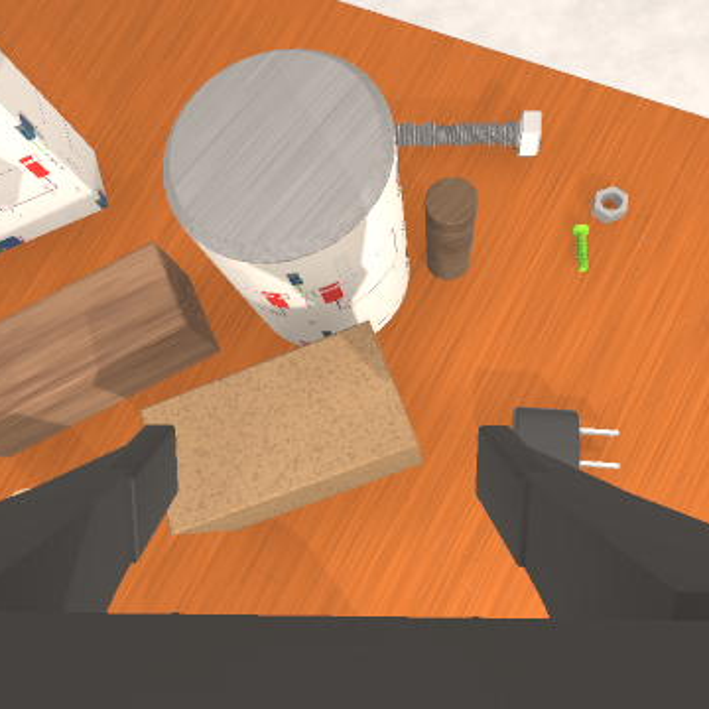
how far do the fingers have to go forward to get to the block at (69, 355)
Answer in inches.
3.8 inches
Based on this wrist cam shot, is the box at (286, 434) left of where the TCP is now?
Yep
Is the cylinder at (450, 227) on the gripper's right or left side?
Right
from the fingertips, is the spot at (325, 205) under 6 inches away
Yep
